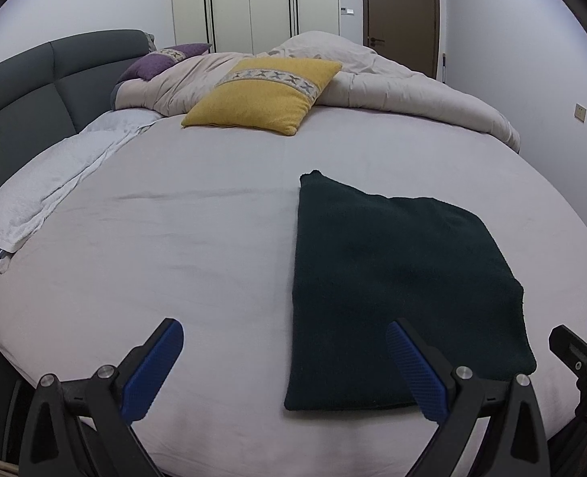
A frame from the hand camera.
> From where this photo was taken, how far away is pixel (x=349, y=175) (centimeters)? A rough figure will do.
41 centimeters.
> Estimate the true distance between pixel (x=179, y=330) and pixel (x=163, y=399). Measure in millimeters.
114 millimeters.
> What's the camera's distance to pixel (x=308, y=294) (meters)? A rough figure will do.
0.19 meters.
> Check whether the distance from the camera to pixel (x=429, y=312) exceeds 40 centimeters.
Nope.
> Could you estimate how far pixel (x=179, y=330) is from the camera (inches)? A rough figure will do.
4 inches.
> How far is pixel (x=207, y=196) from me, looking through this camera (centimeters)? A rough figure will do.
37 centimeters.
